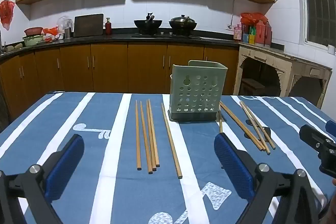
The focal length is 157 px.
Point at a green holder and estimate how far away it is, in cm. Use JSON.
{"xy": [195, 95], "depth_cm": 37.1}
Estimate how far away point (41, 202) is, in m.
0.04
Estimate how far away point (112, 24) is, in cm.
191.1
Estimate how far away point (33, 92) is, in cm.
147.9
